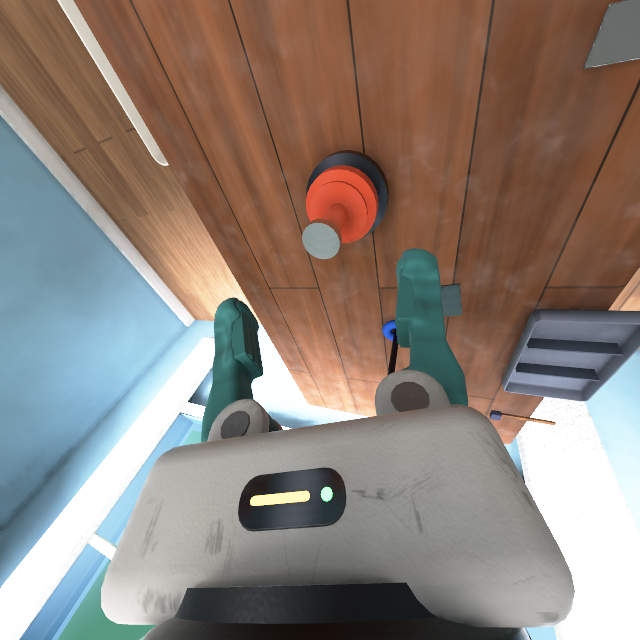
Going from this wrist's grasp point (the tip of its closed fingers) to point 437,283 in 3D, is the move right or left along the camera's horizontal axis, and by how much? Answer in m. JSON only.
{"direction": "right", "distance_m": 0.044}

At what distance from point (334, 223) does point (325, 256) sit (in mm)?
38

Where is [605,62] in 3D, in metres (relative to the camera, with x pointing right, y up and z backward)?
(0.241, 0.217, -0.207)

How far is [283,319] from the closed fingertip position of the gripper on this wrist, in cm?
49.8

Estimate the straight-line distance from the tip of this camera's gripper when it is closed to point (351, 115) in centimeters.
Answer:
28.1

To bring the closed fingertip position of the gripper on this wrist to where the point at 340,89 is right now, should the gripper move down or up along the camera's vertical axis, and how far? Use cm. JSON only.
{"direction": "up", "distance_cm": 24.3}

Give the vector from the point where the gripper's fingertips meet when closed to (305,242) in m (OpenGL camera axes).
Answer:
(-0.017, 0.074, -0.156)

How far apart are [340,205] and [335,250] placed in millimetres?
72

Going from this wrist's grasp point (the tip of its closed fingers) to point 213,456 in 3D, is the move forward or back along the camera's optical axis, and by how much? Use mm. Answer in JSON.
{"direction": "back", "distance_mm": 71}

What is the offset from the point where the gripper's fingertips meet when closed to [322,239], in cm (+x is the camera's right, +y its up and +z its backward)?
(0.2, 7.4, -14.7)

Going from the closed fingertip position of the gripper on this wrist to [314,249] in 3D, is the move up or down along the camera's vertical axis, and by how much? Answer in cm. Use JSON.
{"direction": "up", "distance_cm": 6.7}

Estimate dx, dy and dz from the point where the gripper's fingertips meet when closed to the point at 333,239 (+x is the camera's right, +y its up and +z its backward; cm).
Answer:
(1.4, 7.3, -14.3)

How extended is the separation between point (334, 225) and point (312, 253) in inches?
1.65

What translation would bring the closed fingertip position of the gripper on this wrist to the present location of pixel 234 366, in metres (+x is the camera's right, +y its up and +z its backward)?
(-0.033, -0.032, 0.029)

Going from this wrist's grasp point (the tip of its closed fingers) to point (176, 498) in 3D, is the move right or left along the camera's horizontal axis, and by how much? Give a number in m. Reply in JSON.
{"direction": "left", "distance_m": 0.028}

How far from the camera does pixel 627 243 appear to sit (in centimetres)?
29.2

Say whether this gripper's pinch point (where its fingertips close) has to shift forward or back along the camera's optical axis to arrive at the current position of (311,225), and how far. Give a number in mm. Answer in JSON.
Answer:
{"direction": "forward", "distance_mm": 139}

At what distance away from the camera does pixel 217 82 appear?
30.4 cm

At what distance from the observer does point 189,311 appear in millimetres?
2433

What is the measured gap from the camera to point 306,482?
0.042 m
